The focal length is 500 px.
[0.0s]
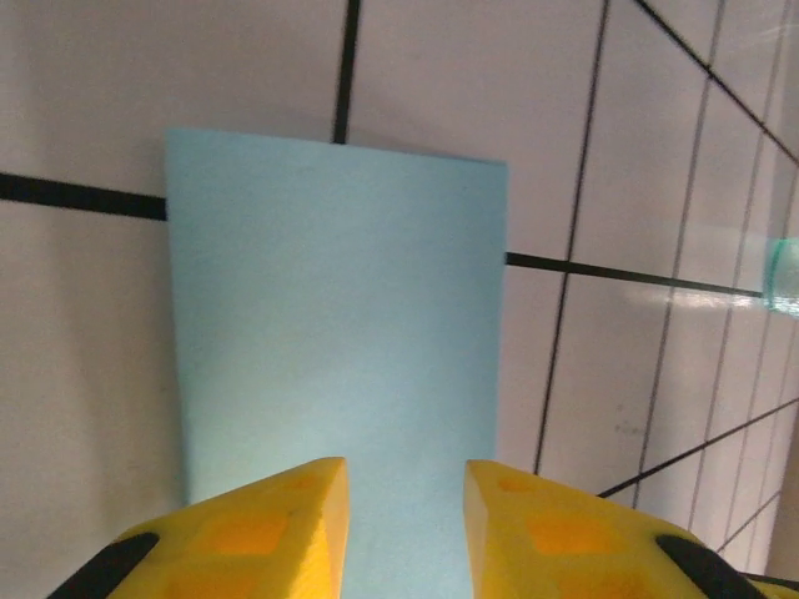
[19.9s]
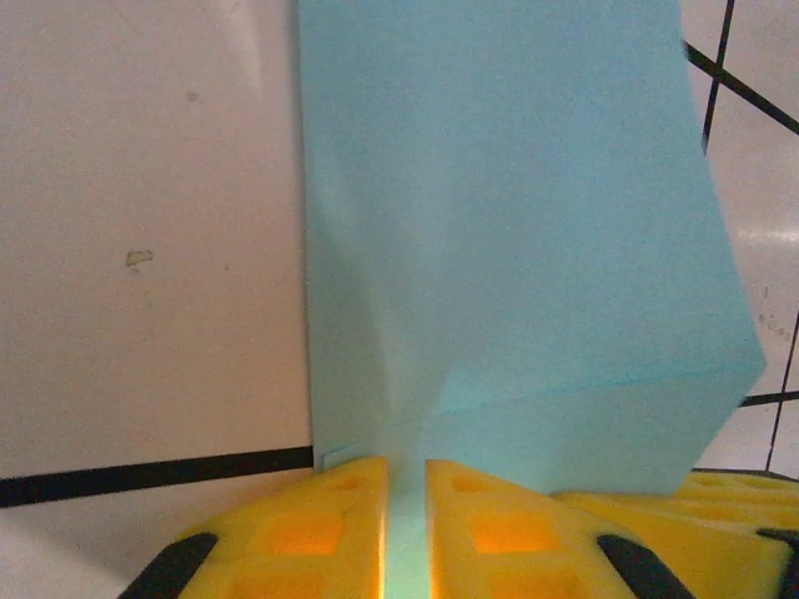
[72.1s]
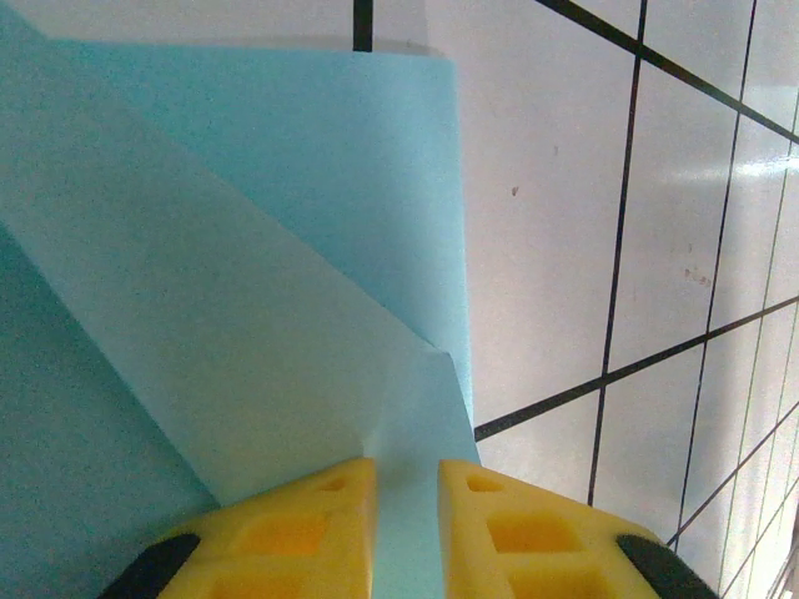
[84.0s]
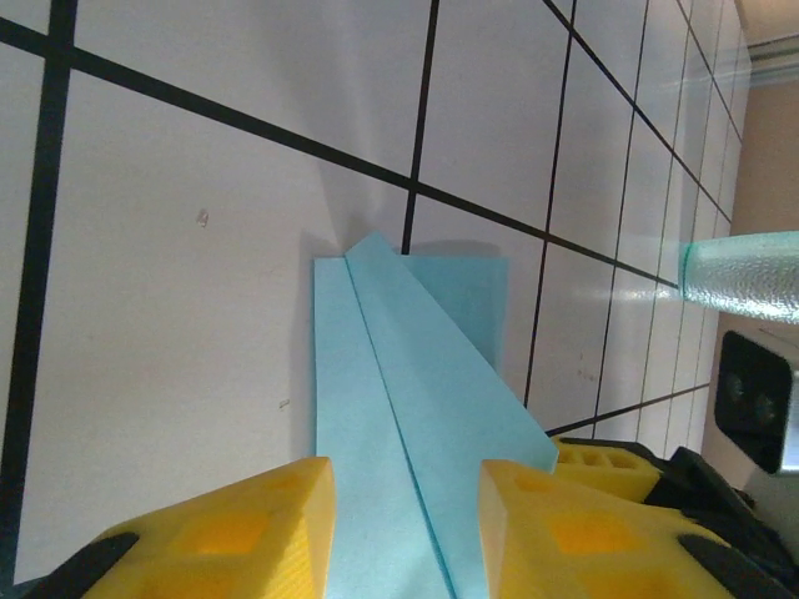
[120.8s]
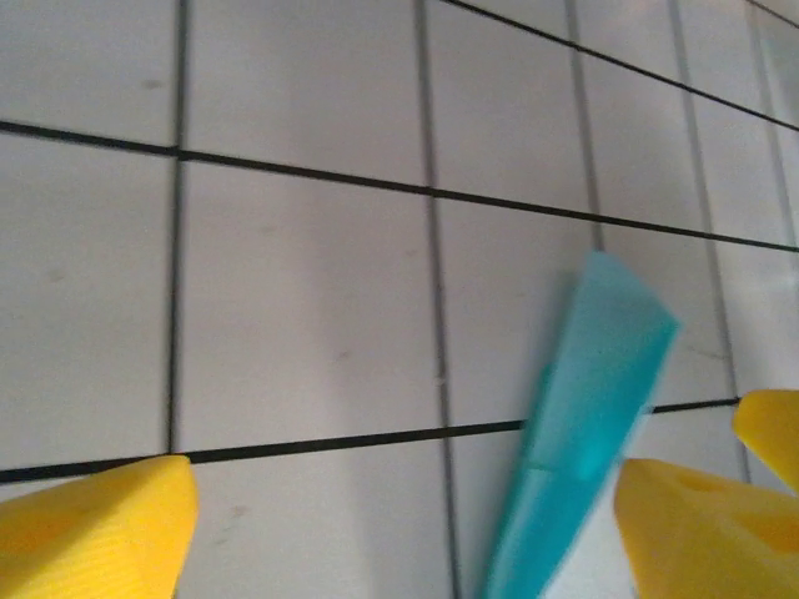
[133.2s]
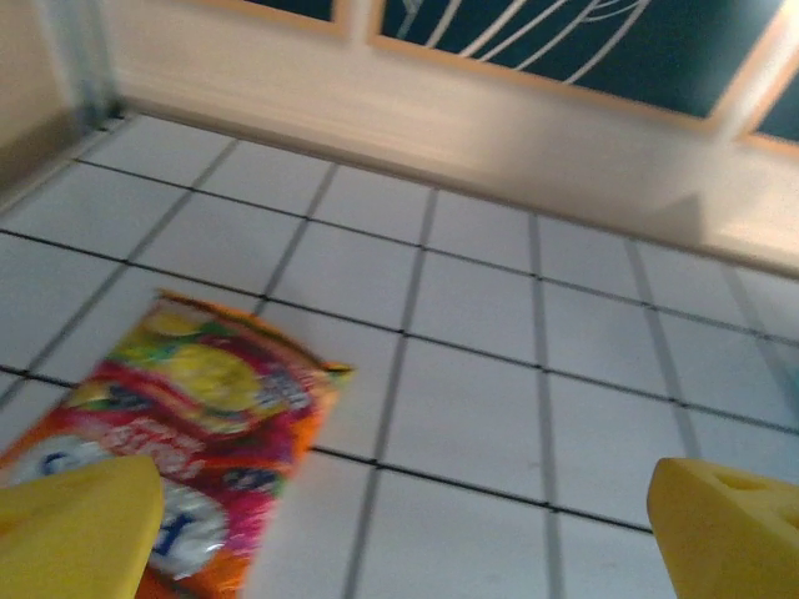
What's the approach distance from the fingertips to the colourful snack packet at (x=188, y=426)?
About 11.9cm

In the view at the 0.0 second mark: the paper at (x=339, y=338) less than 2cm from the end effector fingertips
No

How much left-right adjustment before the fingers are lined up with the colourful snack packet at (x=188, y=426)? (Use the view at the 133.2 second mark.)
Left: 10.4cm

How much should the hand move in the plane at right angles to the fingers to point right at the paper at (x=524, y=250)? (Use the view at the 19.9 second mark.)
Right: 2.6cm, then up: 3.5cm

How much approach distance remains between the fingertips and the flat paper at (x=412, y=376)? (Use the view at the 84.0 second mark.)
About 6.5cm

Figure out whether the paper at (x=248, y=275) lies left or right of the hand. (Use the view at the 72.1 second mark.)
Left

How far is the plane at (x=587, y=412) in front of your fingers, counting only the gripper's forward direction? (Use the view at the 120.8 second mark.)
About 11.5cm

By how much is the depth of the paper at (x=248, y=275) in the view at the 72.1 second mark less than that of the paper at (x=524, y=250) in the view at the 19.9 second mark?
3.5cm

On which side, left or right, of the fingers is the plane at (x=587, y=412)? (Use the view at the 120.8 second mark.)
Right

